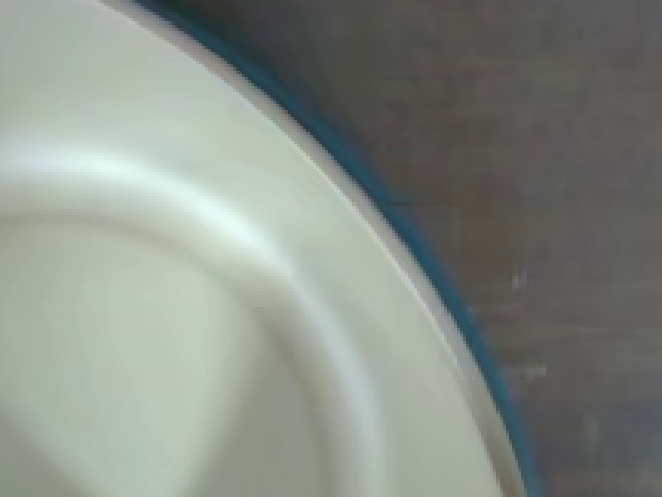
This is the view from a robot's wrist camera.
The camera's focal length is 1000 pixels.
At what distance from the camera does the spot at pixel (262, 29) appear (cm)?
about 18.1 centimeters
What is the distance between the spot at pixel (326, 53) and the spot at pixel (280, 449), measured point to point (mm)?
about 71 millimeters
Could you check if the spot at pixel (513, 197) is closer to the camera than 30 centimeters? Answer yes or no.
yes
